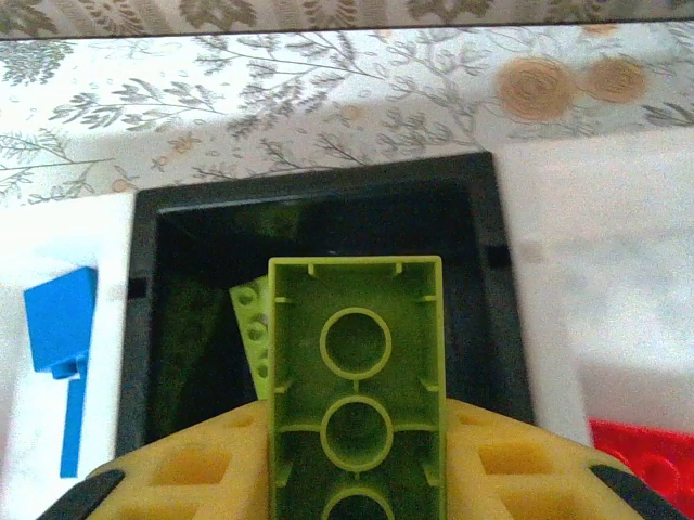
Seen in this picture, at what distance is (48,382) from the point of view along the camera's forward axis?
0.695ft

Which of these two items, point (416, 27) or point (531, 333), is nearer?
point (531, 333)

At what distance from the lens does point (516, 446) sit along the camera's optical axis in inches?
2.78

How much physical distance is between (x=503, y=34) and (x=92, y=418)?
26.0 centimetres

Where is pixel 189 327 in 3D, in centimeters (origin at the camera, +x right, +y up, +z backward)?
(-5.7, -2.4, -15.0)

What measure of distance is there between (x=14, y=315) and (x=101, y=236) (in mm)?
131

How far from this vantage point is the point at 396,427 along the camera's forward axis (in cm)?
7.7

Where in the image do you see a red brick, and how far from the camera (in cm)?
(646, 455), 15.0 cm

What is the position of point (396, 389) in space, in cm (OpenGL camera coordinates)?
(0.9, -2.5, -8.3)

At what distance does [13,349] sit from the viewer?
8.64 inches

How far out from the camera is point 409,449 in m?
0.081

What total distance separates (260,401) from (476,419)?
0.044 metres

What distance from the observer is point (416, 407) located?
82mm

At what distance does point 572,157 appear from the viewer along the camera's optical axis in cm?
12.7

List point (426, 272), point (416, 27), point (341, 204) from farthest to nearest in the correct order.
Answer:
point (416, 27), point (341, 204), point (426, 272)

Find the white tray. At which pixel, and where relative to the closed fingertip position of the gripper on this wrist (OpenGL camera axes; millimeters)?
[607, 271], offset (115, 30, -97)

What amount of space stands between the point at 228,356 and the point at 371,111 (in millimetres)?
147

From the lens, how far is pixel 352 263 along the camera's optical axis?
0.079m

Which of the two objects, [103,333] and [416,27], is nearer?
[103,333]
